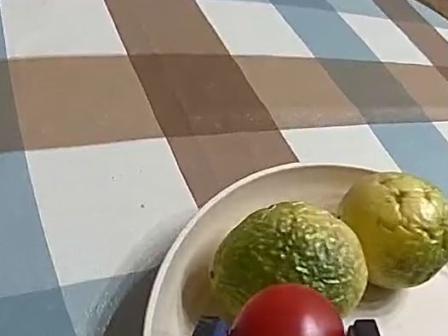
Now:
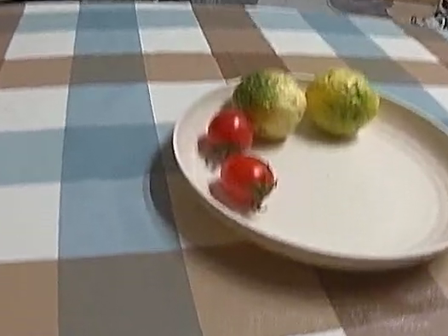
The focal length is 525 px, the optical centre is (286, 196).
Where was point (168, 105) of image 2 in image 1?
[70, 226]
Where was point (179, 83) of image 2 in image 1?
[79, 148]
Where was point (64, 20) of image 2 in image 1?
out of view
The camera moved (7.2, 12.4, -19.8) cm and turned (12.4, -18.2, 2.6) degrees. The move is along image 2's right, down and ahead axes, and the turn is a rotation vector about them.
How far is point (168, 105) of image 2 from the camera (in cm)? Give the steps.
Match in image 1: (70, 226)
Lens distortion: too large to triangulate
Depth ≈ 39.1 cm
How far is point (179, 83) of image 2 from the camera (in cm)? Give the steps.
Match in image 1: (79, 148)
Lens distortion: too large to triangulate
Depth ≈ 42.5 cm
